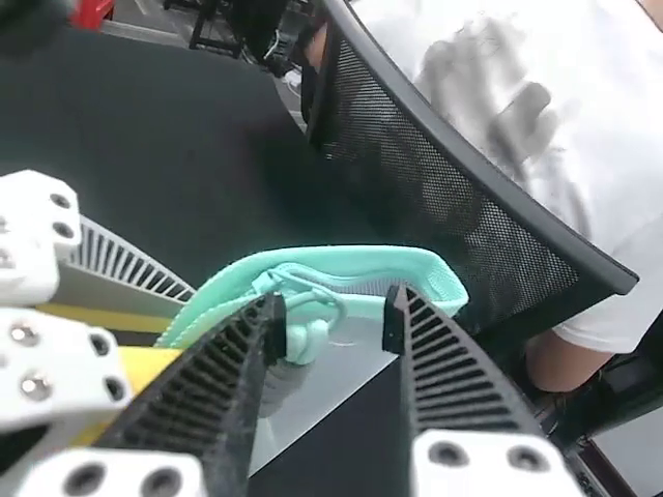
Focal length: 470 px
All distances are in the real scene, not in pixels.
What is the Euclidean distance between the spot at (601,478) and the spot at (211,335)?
About 73.0 in, straight-line.
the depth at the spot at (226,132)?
Looks like 22.5 in.
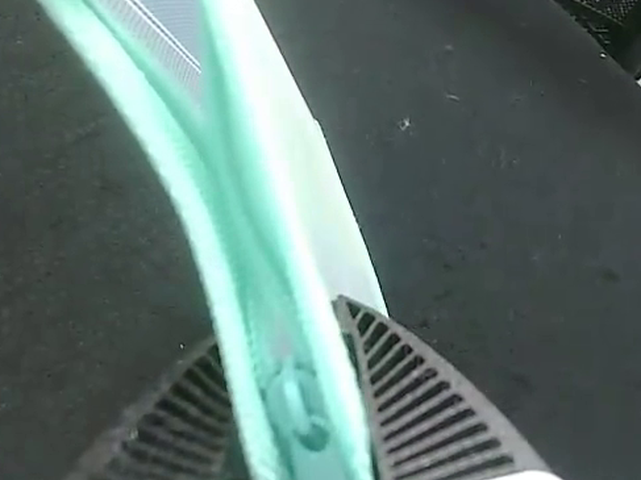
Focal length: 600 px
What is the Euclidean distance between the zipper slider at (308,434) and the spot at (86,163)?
About 8.9 in, straight-line.
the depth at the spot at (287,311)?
Looks like 4.1 in.
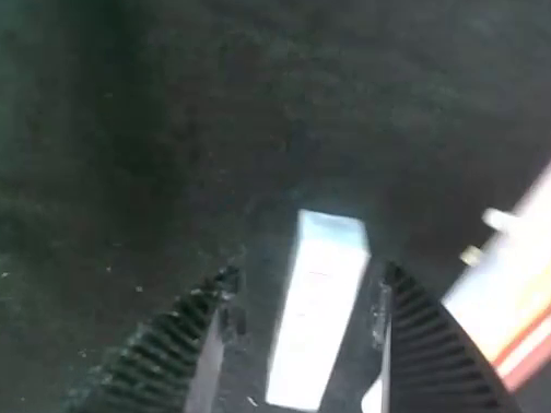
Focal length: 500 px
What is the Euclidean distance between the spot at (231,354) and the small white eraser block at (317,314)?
About 1.8 in, straight-line.
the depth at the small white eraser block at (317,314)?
Looks like 5.3 in.
